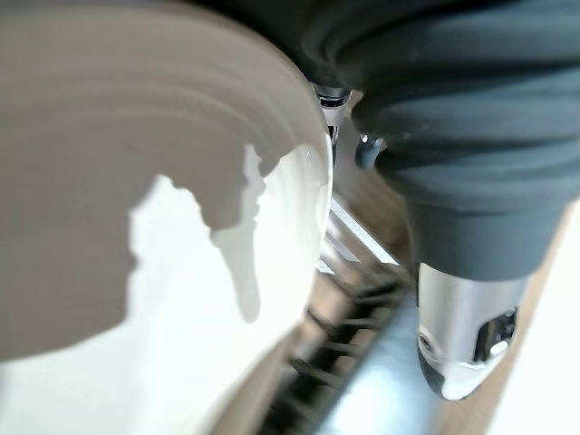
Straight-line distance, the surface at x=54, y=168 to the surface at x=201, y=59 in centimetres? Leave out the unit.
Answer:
6.5
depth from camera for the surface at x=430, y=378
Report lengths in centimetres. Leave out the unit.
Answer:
13.9
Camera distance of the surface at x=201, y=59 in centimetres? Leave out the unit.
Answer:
10.4
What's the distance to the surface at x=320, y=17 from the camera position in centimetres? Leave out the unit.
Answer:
6.8
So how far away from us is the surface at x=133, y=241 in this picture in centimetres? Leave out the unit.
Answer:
9.0
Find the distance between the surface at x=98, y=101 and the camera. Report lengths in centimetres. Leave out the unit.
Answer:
10.3
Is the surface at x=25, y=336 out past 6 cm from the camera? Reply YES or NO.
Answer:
YES.
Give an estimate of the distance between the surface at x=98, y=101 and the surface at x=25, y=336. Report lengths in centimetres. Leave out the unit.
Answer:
8.5
